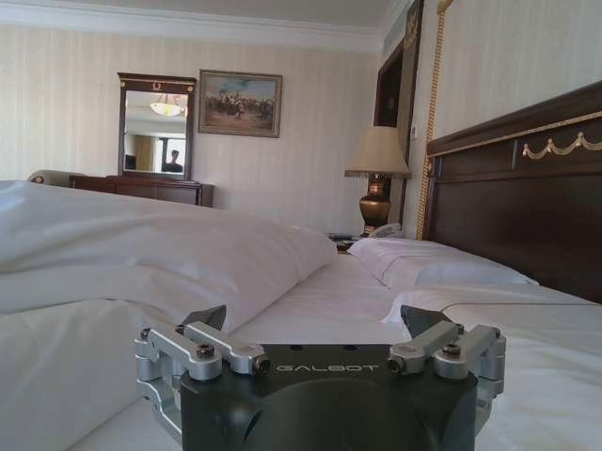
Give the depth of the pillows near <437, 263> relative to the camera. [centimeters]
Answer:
113
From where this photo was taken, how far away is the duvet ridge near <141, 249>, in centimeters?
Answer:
58
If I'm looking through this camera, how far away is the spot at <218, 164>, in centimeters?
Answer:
361
